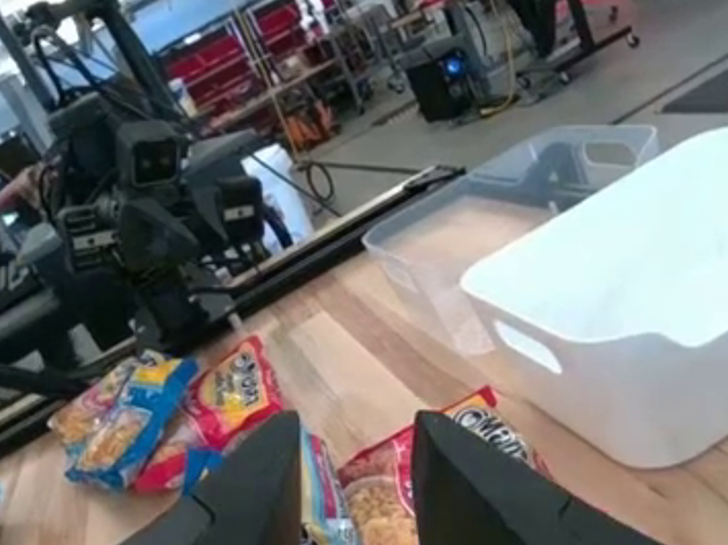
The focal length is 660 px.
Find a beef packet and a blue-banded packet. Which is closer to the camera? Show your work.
Beef packet: at (376, 474), depth: about 33.4 cm
Blue-banded packet: at (107, 466), depth: about 49.5 cm
Comparison: 33.4 < 49.5
Answer: beef packet
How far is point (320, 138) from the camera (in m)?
4.954
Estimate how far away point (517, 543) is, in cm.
6.5
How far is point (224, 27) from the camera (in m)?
4.455
